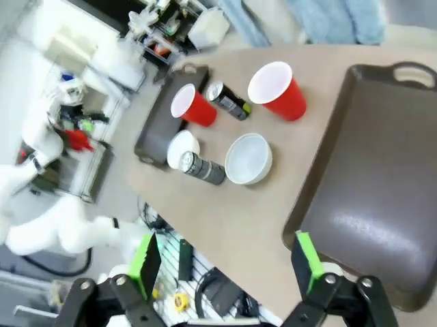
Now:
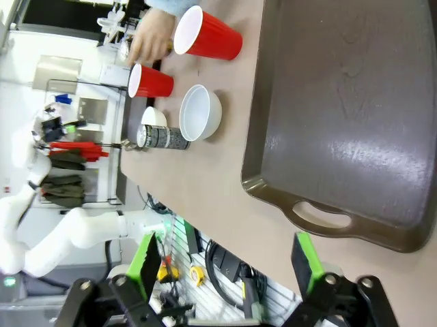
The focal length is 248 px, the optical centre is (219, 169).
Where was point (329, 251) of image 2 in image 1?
hidden
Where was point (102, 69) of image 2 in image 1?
[114, 64]
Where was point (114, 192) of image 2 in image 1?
[88, 189]
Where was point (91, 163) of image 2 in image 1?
[75, 153]
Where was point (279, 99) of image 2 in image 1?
[332, 174]
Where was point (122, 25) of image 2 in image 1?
[150, 26]
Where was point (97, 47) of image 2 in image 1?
[118, 38]
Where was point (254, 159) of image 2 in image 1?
[297, 217]
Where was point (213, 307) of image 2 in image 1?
out of view
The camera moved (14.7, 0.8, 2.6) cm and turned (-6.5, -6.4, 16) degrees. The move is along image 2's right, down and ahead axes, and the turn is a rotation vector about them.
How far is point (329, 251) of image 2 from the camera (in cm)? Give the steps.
Same point in image 1: hidden, so can't triangulate
Depth: about 29.3 cm
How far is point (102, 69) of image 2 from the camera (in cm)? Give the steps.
Same point in image 1: (114, 64)
Lens distortion: too large to triangulate
Depth: about 350.6 cm
